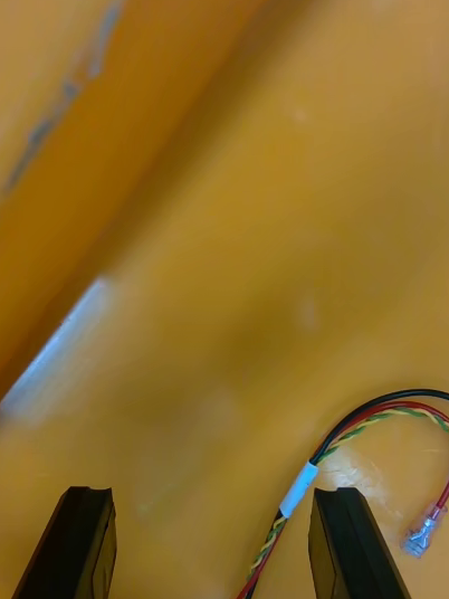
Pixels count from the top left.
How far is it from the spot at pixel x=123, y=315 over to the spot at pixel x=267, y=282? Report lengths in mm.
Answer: approx. 45 millimeters
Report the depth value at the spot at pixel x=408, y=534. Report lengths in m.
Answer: approx. 0.155 meters
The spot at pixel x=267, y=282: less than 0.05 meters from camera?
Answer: no
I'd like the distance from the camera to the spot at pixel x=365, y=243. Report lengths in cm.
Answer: approx. 12.0 centimeters
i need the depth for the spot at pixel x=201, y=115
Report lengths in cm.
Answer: approx. 11.1 centimeters
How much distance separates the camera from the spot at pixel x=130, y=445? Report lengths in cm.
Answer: approx. 15.2 centimeters
